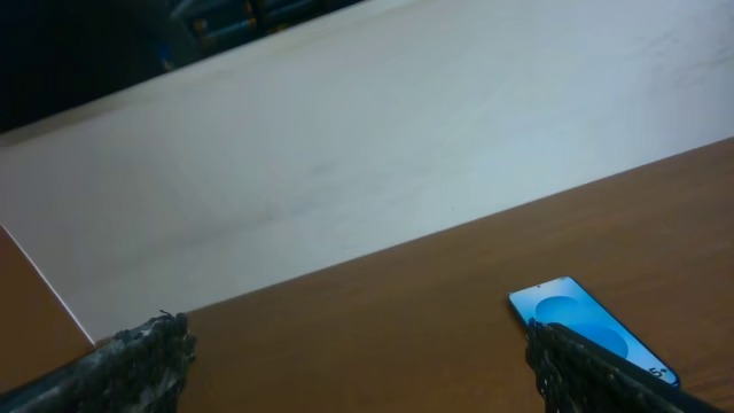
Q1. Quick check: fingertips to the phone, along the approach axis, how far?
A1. 9.3 in.

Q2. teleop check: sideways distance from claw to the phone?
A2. 7.8 in to the right.

